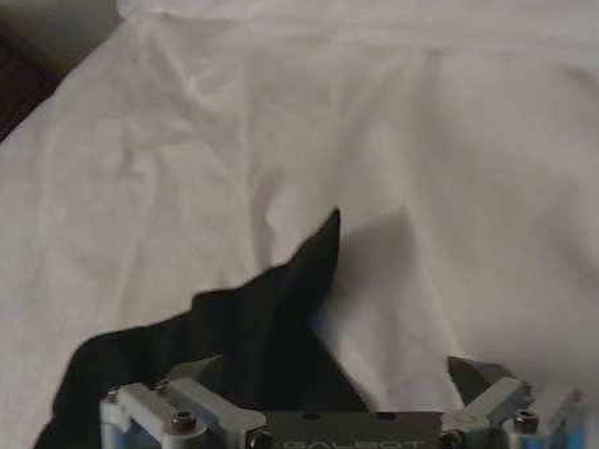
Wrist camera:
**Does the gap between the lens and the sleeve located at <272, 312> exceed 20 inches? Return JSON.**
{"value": false}

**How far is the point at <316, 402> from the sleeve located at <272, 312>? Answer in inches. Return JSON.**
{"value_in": 2.6}

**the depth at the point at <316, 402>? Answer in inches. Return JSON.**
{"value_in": 10.5}

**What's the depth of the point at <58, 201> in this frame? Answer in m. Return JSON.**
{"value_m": 0.727}

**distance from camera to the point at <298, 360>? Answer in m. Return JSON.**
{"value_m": 0.289}

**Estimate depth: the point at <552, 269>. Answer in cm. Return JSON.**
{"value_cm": 22.4}

